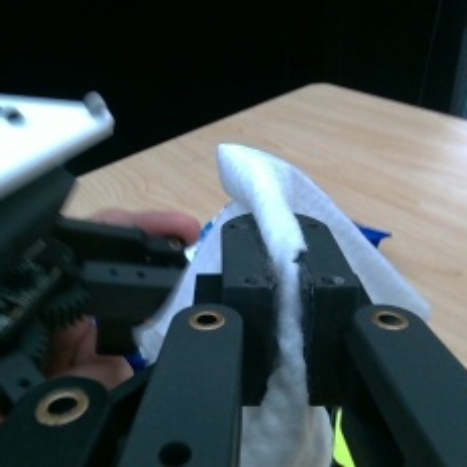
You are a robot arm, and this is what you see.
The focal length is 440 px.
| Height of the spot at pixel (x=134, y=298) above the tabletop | 12.3 centimetres. |
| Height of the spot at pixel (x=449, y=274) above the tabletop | 0.0 centimetres. |
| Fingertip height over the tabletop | 16.3 centimetres. |
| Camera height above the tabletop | 23.4 centimetres. |
